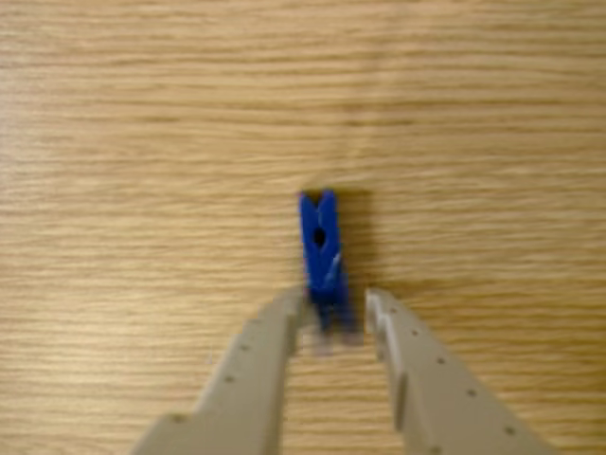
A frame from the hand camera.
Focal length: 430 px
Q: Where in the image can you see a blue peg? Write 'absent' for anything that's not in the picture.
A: (321, 245)
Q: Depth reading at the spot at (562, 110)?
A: 94 mm
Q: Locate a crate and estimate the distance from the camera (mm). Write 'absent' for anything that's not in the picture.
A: absent
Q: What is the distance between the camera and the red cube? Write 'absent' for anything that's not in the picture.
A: absent
